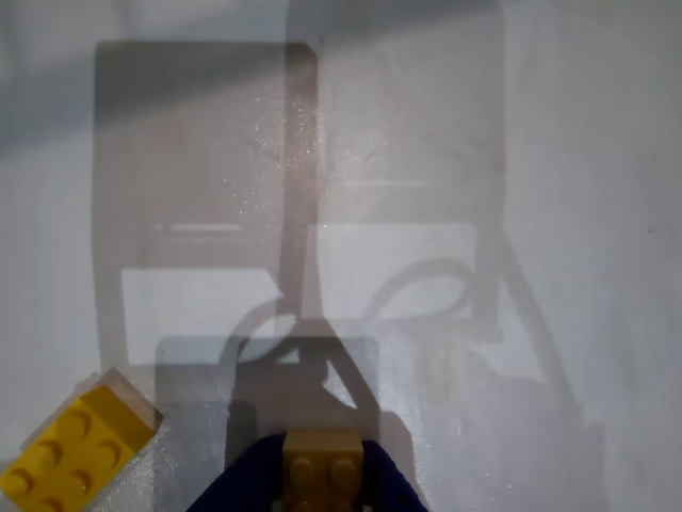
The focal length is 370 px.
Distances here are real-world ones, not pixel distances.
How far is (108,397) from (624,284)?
0.122 meters

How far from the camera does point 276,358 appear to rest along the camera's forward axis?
87 millimetres

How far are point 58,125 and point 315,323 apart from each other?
75 mm

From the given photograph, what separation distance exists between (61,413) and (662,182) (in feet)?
0.495

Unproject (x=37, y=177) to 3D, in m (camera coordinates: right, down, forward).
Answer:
(-0.069, -0.019, 0.085)

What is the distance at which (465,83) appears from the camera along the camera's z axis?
8.6cm

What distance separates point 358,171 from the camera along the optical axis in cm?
8.7

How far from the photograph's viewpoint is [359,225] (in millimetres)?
87

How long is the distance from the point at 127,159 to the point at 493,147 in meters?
0.085

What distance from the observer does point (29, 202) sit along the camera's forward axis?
0.277 feet

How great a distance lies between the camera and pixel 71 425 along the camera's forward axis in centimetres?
7.6

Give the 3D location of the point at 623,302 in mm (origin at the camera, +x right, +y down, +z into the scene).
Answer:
(67, 10, 87)

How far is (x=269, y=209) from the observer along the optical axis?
0.283ft

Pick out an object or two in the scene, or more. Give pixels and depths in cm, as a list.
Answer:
- yellow lego (69, 448): 7.6 cm
- tan lego brick (322, 475): 7.8 cm

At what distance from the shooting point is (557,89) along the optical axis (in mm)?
87
